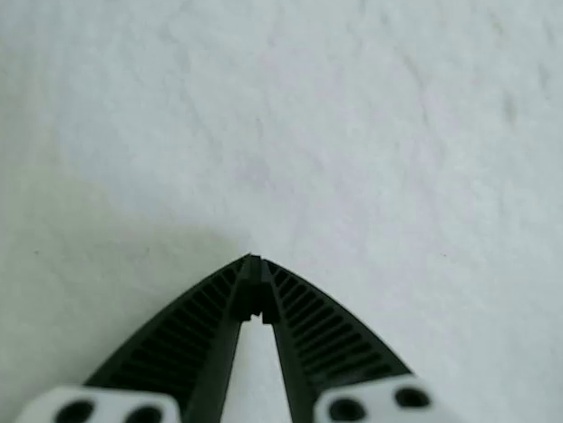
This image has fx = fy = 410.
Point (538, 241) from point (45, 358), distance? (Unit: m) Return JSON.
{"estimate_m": 0.162}

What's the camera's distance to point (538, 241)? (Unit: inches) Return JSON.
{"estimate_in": 5.3}

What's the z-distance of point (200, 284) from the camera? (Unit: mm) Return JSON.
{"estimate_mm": 110}

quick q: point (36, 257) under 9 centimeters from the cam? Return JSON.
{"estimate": false}

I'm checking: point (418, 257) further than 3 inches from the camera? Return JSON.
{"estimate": true}

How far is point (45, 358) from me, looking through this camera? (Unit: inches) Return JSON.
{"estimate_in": 5.0}

